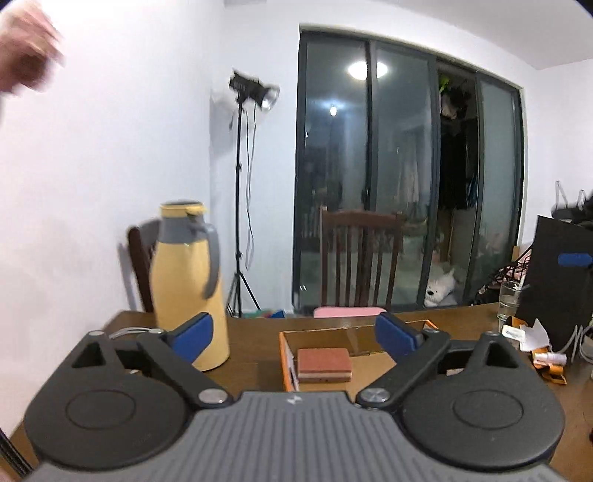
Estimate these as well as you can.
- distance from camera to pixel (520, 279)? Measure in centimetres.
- About 163.0 cm from the camera.
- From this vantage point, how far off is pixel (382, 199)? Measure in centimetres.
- Approximately 216.3 cm.
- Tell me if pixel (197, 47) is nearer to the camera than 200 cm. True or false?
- True.
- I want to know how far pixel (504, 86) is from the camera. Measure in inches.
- Depth: 72.8 in.
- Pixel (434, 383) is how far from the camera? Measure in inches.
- Roughly 2.4 in.
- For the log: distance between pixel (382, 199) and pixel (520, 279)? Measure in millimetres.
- Somewhere around 1345 mm.
